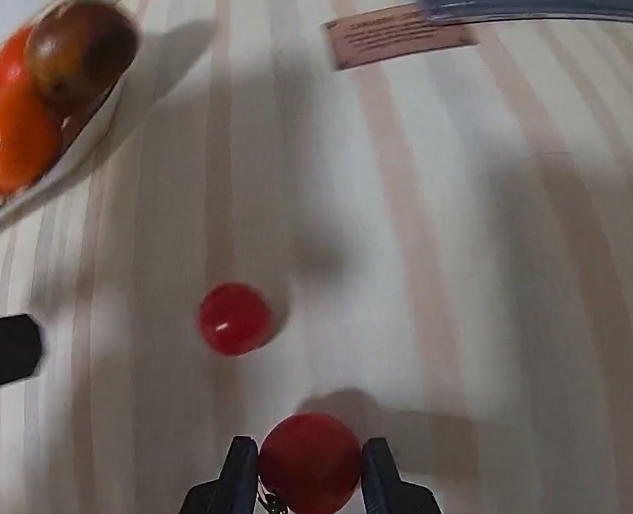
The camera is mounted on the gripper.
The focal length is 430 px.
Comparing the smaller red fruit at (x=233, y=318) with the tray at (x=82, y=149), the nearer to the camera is the smaller red fruit.
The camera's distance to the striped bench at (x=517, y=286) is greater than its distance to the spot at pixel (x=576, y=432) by 2.5 cm.
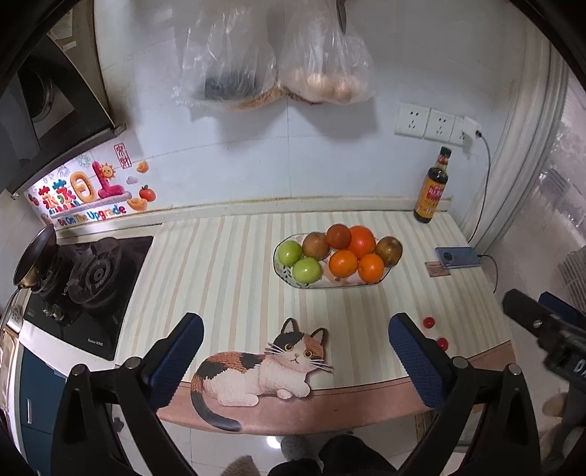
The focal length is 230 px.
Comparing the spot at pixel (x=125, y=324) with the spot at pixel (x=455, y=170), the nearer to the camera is the spot at pixel (x=125, y=324).
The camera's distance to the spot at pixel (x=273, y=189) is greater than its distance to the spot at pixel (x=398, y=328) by 51.8 cm.
